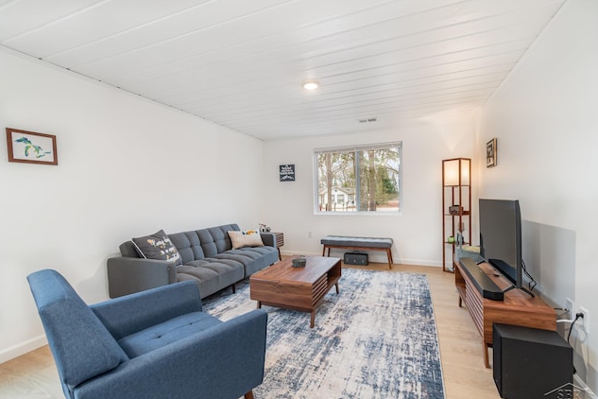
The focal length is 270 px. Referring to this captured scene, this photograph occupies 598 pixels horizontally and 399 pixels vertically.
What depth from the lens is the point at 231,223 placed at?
4629 mm

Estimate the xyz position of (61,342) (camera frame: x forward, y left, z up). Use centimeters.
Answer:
(94, 83, -50)

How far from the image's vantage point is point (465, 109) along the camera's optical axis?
12.3 feet

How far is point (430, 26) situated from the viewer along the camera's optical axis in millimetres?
1844

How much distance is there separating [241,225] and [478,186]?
3884 millimetres

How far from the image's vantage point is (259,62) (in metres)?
2.34

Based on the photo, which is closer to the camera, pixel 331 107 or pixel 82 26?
pixel 82 26

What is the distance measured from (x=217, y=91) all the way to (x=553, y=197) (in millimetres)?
3097

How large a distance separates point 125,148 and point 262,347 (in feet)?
8.66

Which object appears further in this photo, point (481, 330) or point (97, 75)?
point (97, 75)

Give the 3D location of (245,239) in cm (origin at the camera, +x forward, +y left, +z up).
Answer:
(408, 81, -61)

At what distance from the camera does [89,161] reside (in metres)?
2.62

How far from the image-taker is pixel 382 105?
3.49 meters

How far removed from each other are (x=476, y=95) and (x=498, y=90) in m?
0.26

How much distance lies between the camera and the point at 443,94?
314 cm

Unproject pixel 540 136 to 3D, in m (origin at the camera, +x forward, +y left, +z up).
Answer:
(2.03, -1.81, 0.47)

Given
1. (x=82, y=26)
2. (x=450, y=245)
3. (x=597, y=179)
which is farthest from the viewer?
(x=450, y=245)

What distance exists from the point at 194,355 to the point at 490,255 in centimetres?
248

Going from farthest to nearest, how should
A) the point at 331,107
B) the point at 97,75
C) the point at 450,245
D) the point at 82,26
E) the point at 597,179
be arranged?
the point at 450,245, the point at 331,107, the point at 97,75, the point at 82,26, the point at 597,179

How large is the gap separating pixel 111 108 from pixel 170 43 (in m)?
1.32

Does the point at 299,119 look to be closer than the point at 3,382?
No

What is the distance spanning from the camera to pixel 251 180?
208 inches

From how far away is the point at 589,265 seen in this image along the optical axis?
1.50 m
